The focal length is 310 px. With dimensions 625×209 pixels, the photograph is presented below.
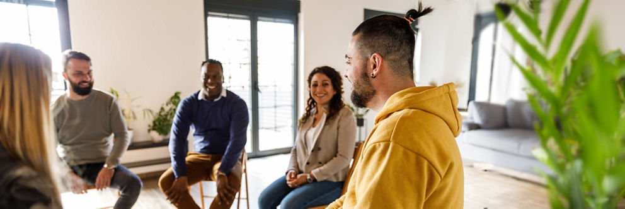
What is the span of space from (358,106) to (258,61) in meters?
3.43

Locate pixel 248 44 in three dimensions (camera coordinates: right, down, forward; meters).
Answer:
(-0.89, -0.83, 4.34)

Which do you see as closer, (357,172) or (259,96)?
(357,172)

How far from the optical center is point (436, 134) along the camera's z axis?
80cm

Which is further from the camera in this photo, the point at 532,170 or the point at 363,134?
the point at 363,134

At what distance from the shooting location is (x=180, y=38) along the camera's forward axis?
376 centimetres

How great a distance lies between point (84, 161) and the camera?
217 cm

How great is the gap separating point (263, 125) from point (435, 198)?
156 inches

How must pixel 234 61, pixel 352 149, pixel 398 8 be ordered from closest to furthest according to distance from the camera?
pixel 352 149
pixel 234 61
pixel 398 8

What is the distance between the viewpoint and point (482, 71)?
1.79 meters

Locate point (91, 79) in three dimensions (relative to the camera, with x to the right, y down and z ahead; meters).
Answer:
(-1.56, -0.18, 2.21)

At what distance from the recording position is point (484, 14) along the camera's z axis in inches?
33.2

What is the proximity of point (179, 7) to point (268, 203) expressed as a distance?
280cm

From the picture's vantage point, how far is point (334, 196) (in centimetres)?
189

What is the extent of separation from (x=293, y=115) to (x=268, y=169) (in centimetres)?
111

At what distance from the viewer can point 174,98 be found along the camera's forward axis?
3719mm

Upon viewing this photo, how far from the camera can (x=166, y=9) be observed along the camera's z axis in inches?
143

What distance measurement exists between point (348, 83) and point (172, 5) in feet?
9.32

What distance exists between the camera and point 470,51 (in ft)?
6.55

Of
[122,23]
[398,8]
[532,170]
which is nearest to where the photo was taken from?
[532,170]

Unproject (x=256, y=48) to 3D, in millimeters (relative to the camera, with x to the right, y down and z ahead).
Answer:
(-787, -783, 4379)

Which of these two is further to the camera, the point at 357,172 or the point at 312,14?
the point at 312,14

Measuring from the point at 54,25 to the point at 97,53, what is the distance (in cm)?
46
